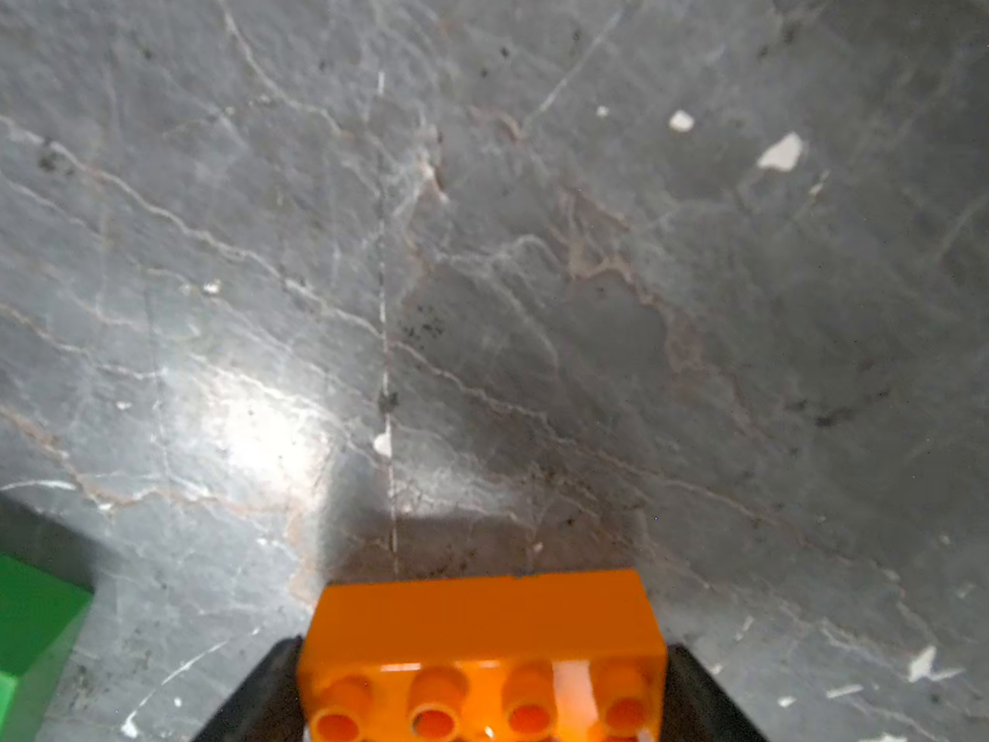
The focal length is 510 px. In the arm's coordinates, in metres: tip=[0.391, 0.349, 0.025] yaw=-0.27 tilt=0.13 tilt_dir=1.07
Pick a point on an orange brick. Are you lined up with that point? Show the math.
Orange brick: pixel (484, 695)
Going straight down, the gripper lands at: (492, 666)
Gap right in the picture ≈ -0.001 m
Gap up in the picture ≈ 0.005 m (measured parallel to the ground, though from here the point appears below the landing spot)
Picture right, in the arm's axes = (cos(yaw), sin(yaw)) = (cos(-0.27), sin(-0.27)) = (0.964, -0.267)
Picture up, in the arm's axes = (-sin(yaw), cos(yaw)) = (0.267, 0.964)
Move = gap right × picture right + gap up × picture up = -0.001 × (0.964, -0.267) + 0.005 × (0.267, 0.964) = (0.000, 0.005) m
Goal = tip + move = (0.391, 0.349) + (0.000, 0.005) = (0.391, 0.354) m
Length of the move = √(0.000² + 0.005²) = 0.005 m
Lined up (within 0.02 m)? 0.005 < 0.02, so yes
